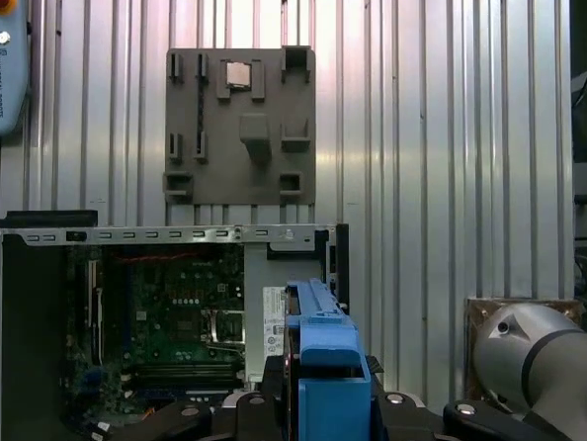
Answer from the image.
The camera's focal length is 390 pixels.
If I drew a straight line from the surface at [451, 226] to the surface at [137, 393], how long would it be, in centimetres? Roughly is fine. Don't use digits.

forty-eight centimetres

What is the true 3D distance from the surface at [550, 275] to the surface at [199, 325], in centimetres? Roughly is fine. Don't use digits.

fifty centimetres

Where along the depth axis is the surface at [576, 159], counting from the camera, in centimetres? Roughly is fine. Don't use digits.

one hundred forty-three centimetres

Does the gap between the lens and the surface at [451, 226] exceed 100 centimetres? True or false?

false

Range to the surface at [393, 264], in centimetres? Roughly is fine. Don't use digits.

fifty-five centimetres

How far apart, point to point, are the surface at [485, 278] and the surface at [576, 159], in centimetres? Roughly is fine. Don't use digits.

one hundred twenty-one centimetres

